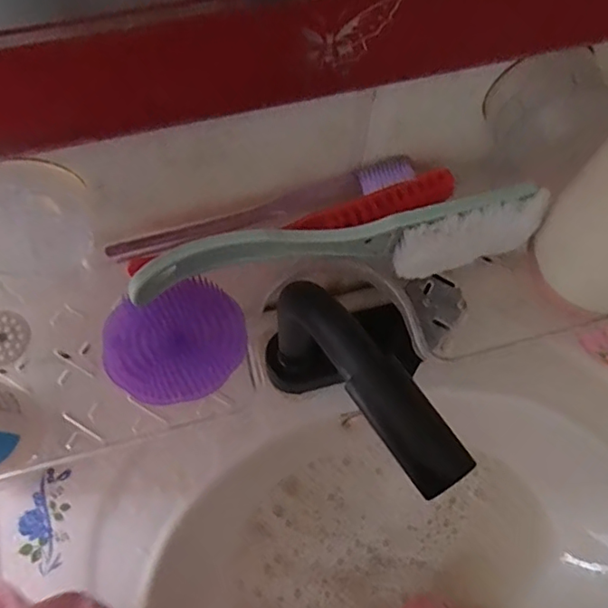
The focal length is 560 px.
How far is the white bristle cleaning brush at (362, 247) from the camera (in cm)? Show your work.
Edge pixels: (131, 277), (530, 197)
Actual size across the line of sight ≈ 22.2 cm
Size in pixels = sqrt((530 - 131)^2 + (277 - 197)^2) = 407 px
Depth = focal length * actual size / size in pixels = 560 * 22.2 / 407 = 30.5 cm
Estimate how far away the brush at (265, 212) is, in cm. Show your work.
Edge pixels: (113, 259), (413, 164)
Actual size across the line of sight ≈ 17.6 cm
Size in pixels = sqrt((413 - 113)^2 + (259 - 164)^2) = 315 px
Depth = focal length * actual size / size in pixels = 560 * 17.6 / 315 = 31.3 cm
